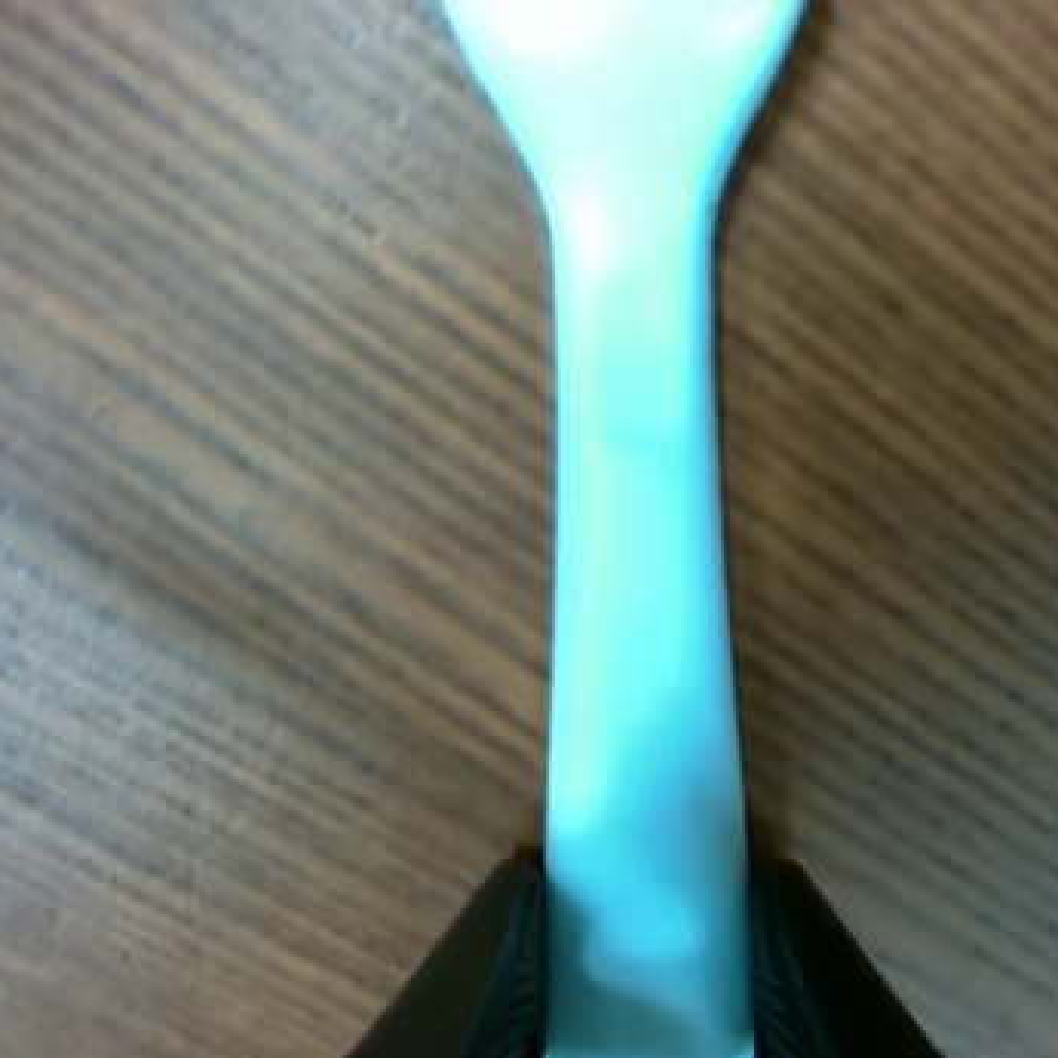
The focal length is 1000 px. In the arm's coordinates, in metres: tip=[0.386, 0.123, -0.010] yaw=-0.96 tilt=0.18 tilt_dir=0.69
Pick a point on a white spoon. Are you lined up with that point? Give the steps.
White spoon: pixel (627, 81)
Spot straight below the gripper: (649, 907)
Gap right in the image ≈ -0.002 m
Gap up in the image ≈ 0.072 m
Image right, in the arm's axes = (cos(yaw), sin(yaw)) = (cos(-0.96), sin(-0.96)) = (0.574, -0.819)
Image up, in the arm's axes = (-sin(yaw), cos(yaw)) = (0.819, 0.574)
Move = gap right * image right + gap up * image up = -0.002 * (0.574, -0.819) + 0.072 * (0.819, 0.574) = (0.058, 0.043) m
Target = tip + move = (0.386, 0.123) + (0.058, 0.043) = (0.444, 0.166) m
Length of the move = sqrt(0.058^2 + 0.043^2) = 0.072 m
Lined up (within 0.02 m)? 0.072 >= 0.02, so no
